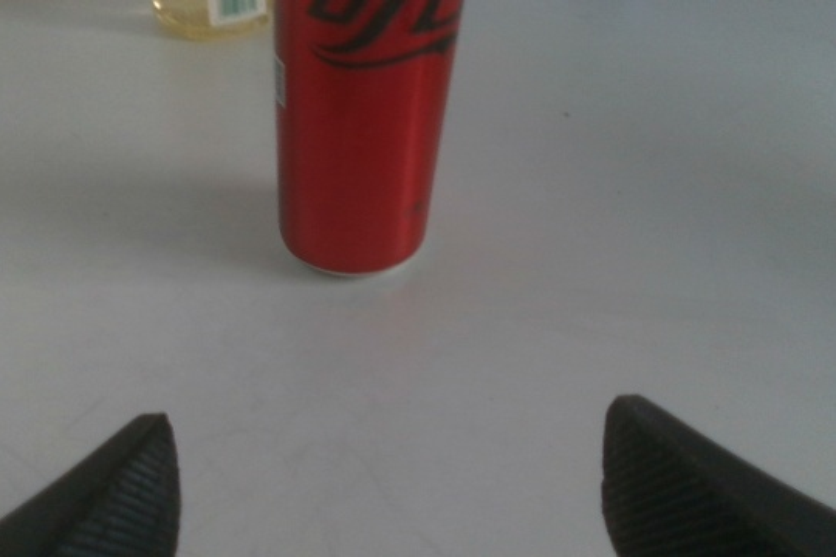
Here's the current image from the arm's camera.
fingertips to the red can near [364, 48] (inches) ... 5
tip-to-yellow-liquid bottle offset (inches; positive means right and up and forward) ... (-4, 3, 13)
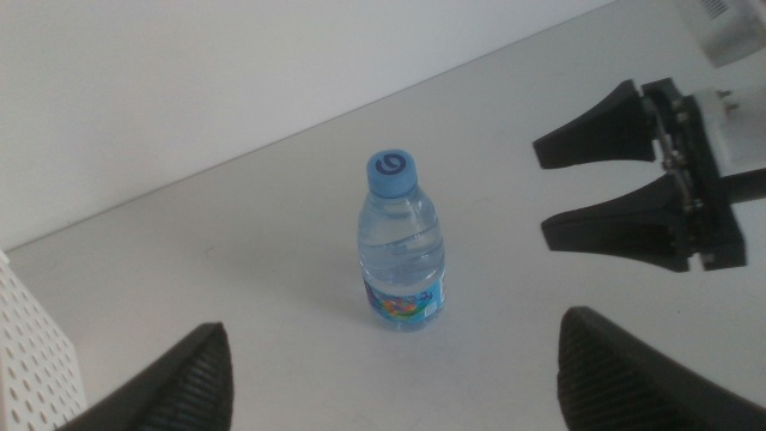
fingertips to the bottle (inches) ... 10
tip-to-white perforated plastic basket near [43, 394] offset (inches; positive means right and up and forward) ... (-9, -7, 8)
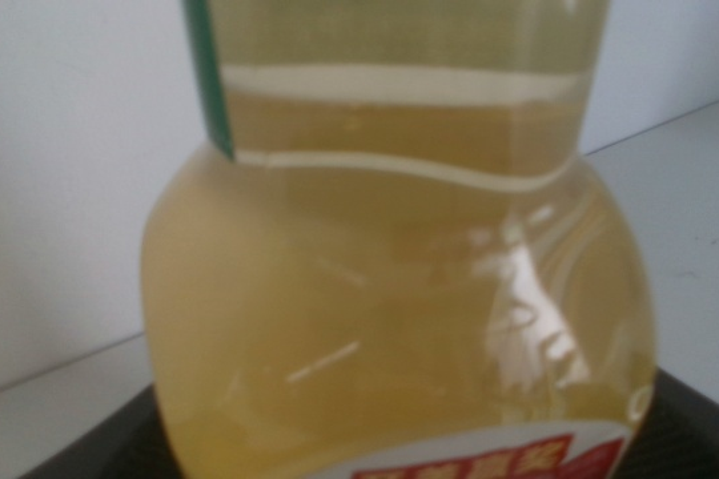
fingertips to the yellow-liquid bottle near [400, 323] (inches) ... 5
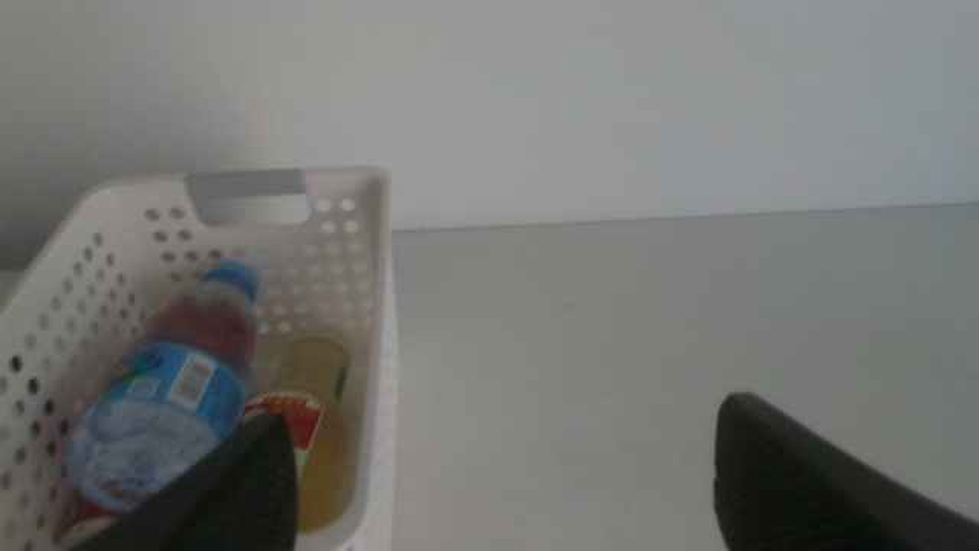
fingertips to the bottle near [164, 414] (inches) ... 10
